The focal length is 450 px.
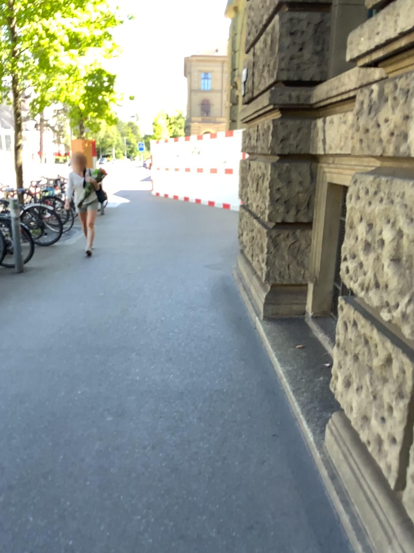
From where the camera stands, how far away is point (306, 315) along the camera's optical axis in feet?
11.9

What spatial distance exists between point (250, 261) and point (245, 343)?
132cm

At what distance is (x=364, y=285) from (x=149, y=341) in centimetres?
226

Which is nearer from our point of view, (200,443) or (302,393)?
(200,443)

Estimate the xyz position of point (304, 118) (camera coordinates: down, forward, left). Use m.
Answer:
(-1.13, 3.31, -0.70)

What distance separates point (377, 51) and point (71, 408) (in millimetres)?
2313

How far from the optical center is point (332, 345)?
3178 millimetres

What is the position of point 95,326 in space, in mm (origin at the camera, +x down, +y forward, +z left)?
(441, 3908, 972)

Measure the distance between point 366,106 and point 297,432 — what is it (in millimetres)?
1602

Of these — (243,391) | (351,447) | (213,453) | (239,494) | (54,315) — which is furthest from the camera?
(54,315)

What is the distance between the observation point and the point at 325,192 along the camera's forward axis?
335cm

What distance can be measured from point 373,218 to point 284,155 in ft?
6.57

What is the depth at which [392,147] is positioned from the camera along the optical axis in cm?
141

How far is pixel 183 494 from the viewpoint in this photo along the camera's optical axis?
6.39ft

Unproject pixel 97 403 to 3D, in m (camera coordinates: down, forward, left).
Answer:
(0.76, 2.67, 0.65)

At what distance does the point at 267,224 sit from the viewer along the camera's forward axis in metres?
3.58

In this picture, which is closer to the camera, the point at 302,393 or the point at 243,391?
the point at 302,393

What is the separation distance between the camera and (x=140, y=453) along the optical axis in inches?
87.4

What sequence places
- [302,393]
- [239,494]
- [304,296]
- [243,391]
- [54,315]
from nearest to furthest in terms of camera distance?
[239,494] → [302,393] → [243,391] → [304,296] → [54,315]

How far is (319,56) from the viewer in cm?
326

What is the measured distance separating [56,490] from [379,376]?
145cm

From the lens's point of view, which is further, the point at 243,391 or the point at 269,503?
the point at 243,391

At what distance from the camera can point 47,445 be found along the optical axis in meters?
2.30
